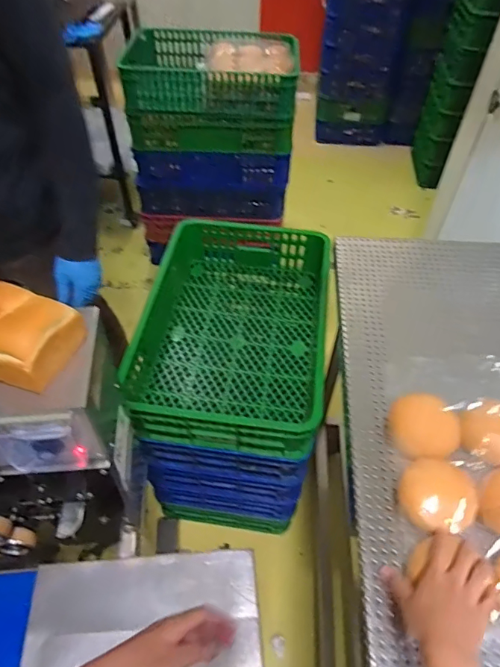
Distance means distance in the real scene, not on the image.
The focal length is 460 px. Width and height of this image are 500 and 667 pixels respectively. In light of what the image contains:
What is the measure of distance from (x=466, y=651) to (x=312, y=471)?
0.991m

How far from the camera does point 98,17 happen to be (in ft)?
6.457

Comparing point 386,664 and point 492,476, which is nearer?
point 386,664

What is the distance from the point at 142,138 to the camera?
5.804 ft

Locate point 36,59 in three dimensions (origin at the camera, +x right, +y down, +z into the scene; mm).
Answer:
(-371, -473, 824)

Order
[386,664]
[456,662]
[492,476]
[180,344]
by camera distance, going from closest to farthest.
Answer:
[456,662]
[386,664]
[492,476]
[180,344]

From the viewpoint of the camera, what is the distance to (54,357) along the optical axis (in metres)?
0.467

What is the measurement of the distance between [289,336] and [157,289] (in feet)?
1.186

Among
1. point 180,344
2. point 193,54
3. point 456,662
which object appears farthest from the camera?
point 193,54

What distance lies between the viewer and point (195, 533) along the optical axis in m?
1.415

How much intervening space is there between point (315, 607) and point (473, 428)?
2.906ft

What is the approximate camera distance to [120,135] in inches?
86.77

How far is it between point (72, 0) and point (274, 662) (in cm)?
231.7

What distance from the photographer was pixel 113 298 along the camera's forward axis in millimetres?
2152

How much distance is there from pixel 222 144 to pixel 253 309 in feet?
2.669

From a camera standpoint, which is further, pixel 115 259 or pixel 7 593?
pixel 115 259

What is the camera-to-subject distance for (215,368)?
1.139 m

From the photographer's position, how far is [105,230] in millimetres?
2379

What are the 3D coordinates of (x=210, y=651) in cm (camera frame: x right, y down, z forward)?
(-3.9, 31.9, 44.5)

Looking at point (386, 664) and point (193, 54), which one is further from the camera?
point (193, 54)

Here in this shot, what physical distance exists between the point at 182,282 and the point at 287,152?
2.662 ft

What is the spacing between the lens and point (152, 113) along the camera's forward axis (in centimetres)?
168.6

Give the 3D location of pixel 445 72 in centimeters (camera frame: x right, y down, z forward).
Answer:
(96.8, -128.9, 236.2)
